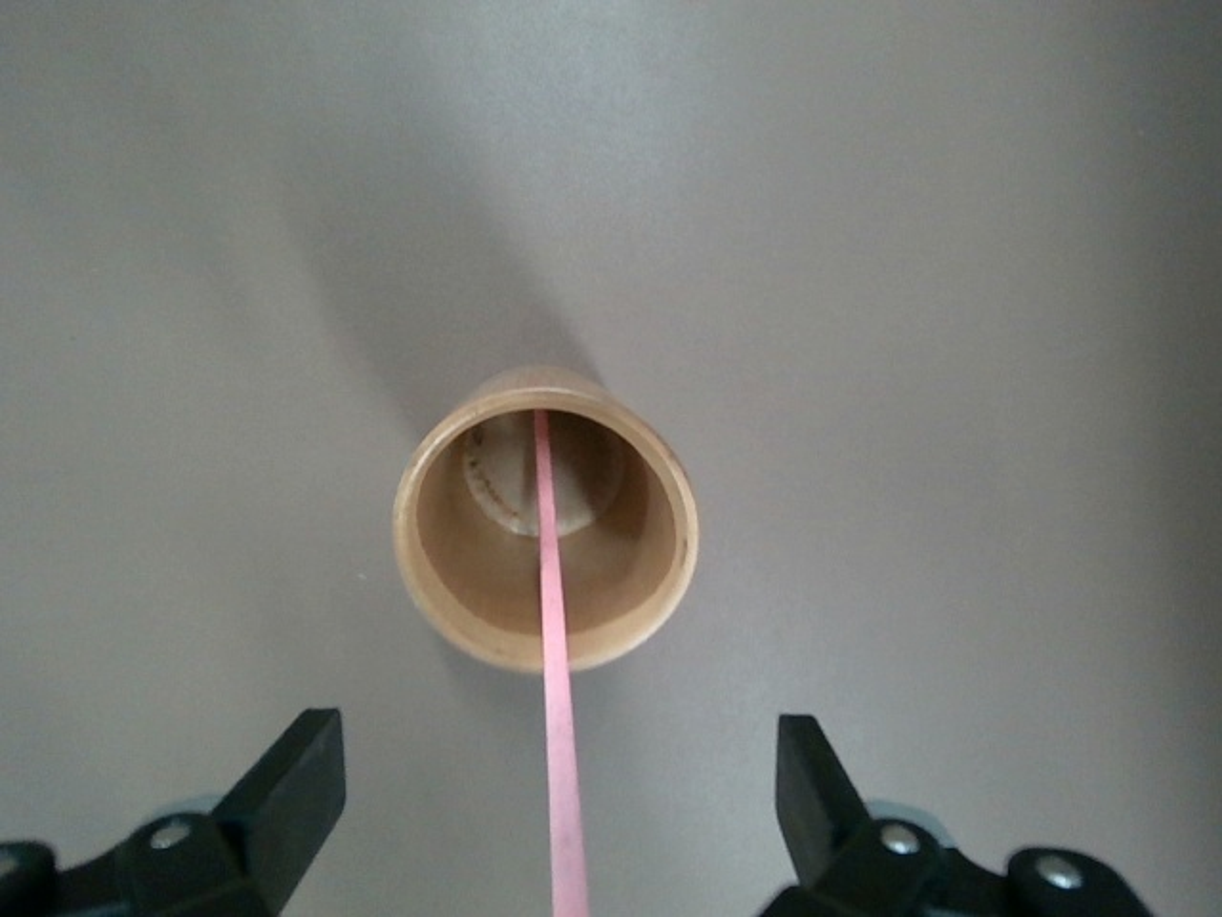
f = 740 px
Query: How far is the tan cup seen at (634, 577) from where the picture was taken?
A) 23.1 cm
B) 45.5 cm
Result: A) 23.1 cm
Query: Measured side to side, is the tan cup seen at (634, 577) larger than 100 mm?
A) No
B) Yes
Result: A) No
